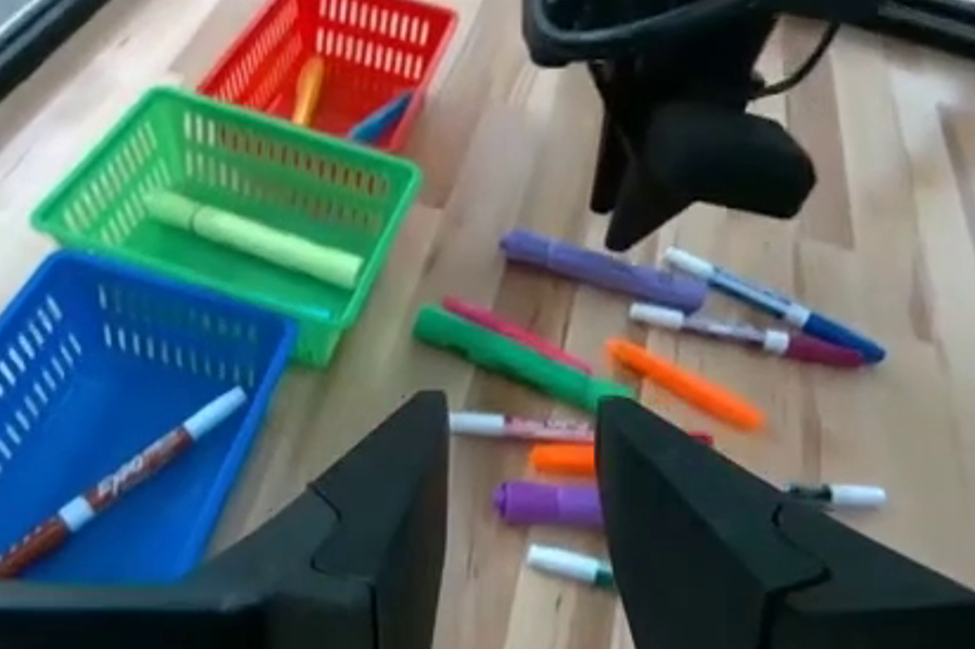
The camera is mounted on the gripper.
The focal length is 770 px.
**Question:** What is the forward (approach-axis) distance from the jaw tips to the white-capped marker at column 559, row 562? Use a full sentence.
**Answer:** In the gripper's forward direction, the gap from the tips to the white-capped marker at column 559, row 562 measures 7in.

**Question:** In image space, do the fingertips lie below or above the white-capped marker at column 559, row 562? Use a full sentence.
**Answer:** The fingertips appear above the white-capped marker at column 559, row 562 in the photo.

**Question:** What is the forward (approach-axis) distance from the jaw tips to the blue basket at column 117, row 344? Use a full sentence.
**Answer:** In the gripper's forward direction, the gap from the tips to the blue basket at column 117, row 344 measures 9in.

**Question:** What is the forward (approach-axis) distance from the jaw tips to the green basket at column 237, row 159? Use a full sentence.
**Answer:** In the gripper's forward direction, the gap from the tips to the green basket at column 237, row 159 measures 13in.

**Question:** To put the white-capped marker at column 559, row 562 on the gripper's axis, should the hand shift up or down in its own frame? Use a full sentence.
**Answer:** For pointing at the white-capped marker at column 559, row 562, the required vertical shift in the gripper's frame is down.

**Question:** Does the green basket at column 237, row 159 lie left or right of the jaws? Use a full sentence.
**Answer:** The green basket at column 237, row 159 is positioned to the gripper's left.

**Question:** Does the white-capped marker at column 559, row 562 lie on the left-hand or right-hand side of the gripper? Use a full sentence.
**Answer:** The white-capped marker at column 559, row 562 is positioned to the gripper's right.

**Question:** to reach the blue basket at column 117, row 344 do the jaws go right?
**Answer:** no

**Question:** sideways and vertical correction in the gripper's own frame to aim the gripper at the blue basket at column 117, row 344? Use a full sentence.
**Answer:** To center the blue basket at column 117, row 344 on the tool axis, the gripper moves 7in to the left and 3in down.

